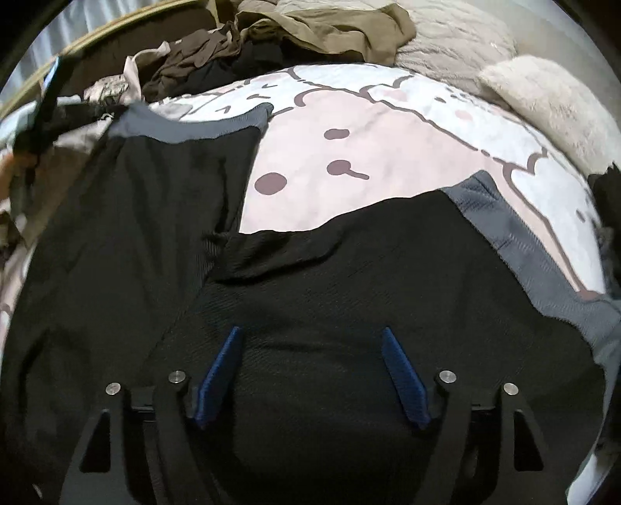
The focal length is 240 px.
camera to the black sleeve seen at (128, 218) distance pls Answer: 146 millimeters
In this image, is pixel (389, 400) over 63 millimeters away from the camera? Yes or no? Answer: Yes
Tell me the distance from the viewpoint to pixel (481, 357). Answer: 88 millimeters
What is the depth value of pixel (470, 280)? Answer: 109 millimeters
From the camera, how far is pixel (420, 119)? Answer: 208 millimeters
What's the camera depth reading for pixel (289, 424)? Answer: 81 millimeters
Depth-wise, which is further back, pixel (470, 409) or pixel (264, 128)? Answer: Pixel (264, 128)
